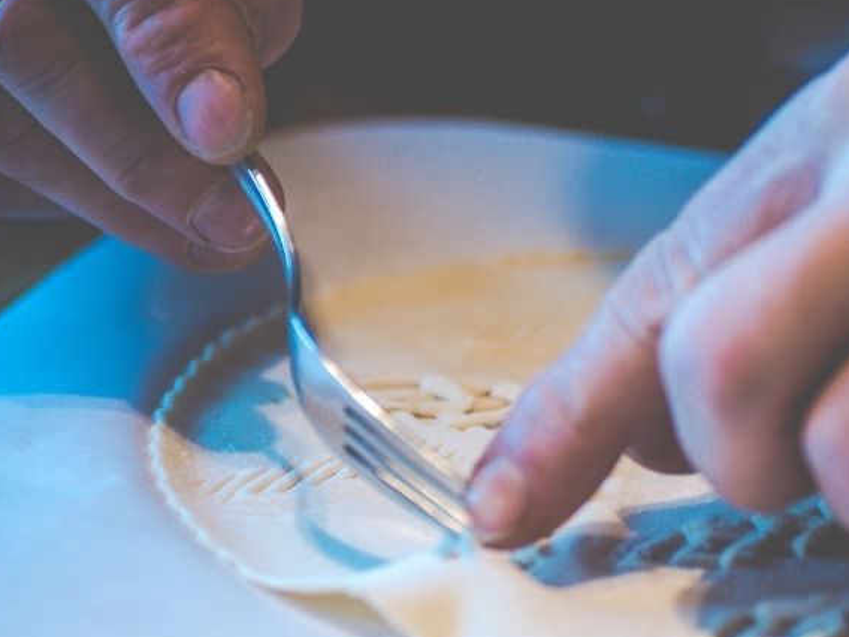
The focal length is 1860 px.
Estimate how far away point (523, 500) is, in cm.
31.6
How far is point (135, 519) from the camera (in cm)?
34.3
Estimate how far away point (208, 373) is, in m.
0.428
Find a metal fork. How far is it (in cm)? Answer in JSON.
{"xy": [349, 398], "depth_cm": 33.8}
